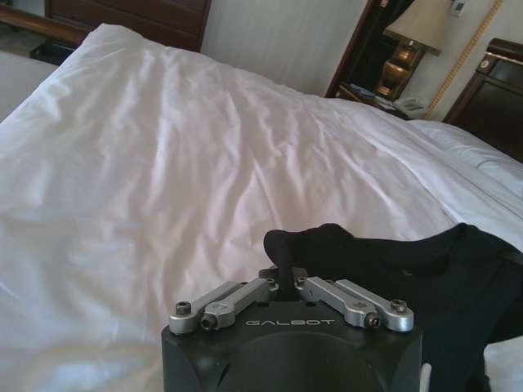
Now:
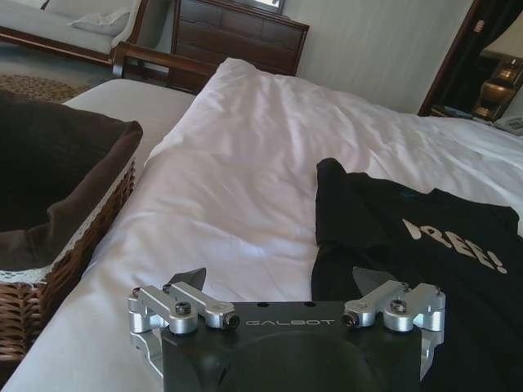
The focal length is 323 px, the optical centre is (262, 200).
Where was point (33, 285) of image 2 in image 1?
out of view
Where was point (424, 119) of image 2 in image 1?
[327, 103]
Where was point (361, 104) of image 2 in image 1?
[261, 88]
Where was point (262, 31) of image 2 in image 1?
out of view
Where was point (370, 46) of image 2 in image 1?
[282, 13]
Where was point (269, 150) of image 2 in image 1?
[114, 179]
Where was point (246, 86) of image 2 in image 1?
[115, 69]
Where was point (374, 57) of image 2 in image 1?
[287, 25]
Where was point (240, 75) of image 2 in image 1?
[114, 51]
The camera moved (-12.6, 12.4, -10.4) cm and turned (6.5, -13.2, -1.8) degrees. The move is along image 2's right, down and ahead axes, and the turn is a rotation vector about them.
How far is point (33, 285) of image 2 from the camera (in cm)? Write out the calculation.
Match in image 1: out of view, so can't triangulate
Depth: about 27.4 cm
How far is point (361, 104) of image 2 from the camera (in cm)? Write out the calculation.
Match in image 1: (261, 88)
Lens distortion: small
Without the rotation = (261, 88) rotated by (-6.5, 13.2, 1.8) degrees = (339, 127)
Parallax in y = 127 - 104 = 23 px
Pixels from centre = 127 - 200 = -73 px
Depth = (focal length * move down - pixels from centre * move ahead) / parallax = (323 * 12.4 - (-73) * (-10.4)) / 23 = (4005.2 - 759.2) / 23 = 3246 / 23 = 141.1 cm
